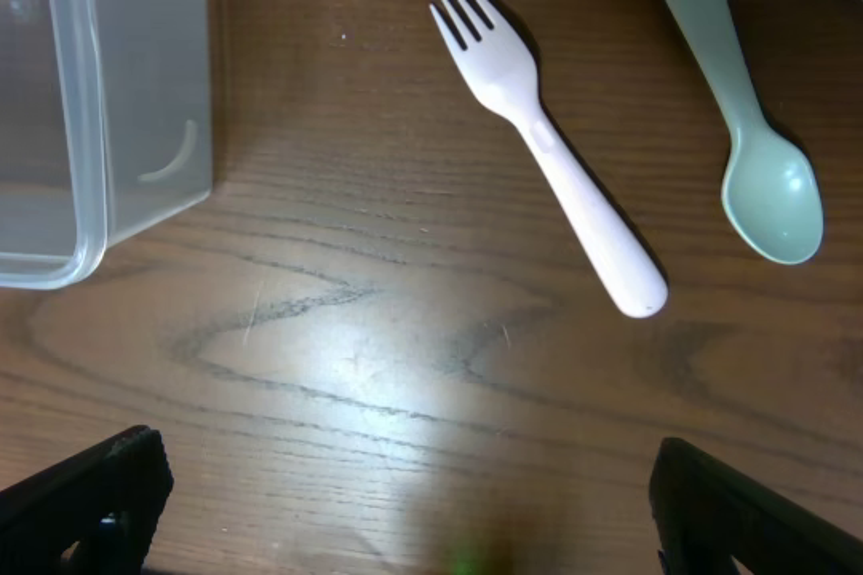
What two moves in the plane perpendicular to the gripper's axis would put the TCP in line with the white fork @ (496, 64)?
3.6 cm to the right, 6.6 cm up

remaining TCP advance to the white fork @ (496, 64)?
14.5 cm

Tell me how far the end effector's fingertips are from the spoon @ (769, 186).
19.3 cm

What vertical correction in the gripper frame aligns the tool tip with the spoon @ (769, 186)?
2.3 cm up

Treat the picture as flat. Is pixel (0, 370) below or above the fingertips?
above

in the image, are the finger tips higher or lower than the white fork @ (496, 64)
lower

